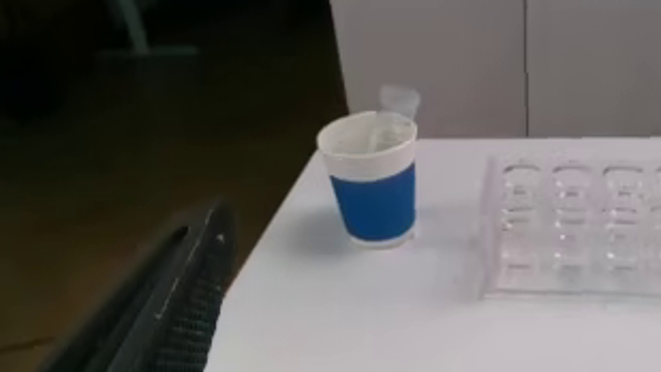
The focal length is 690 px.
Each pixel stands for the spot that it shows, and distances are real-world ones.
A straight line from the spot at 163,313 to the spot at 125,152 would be 263.0cm long.
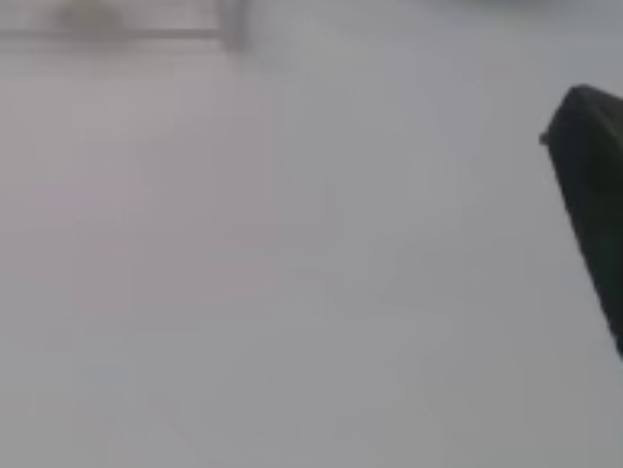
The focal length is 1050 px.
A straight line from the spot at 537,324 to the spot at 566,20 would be 17.6cm long.
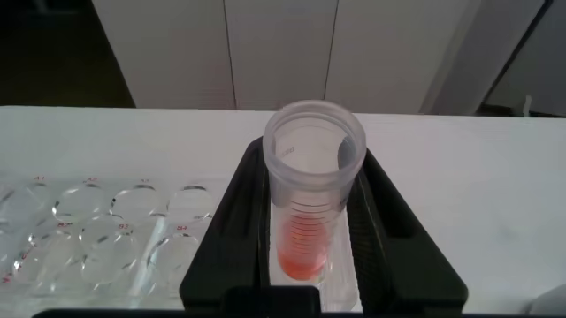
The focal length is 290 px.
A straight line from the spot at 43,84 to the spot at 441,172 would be 228.8cm long.
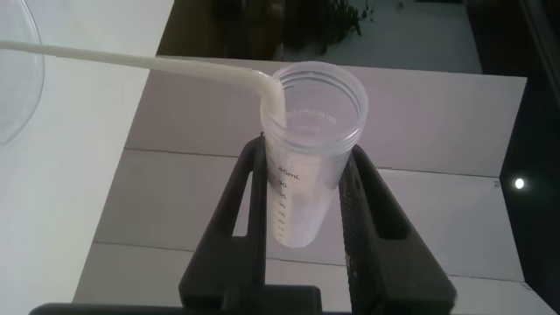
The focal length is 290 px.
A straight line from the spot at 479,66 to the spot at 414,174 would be 321.9cm long.
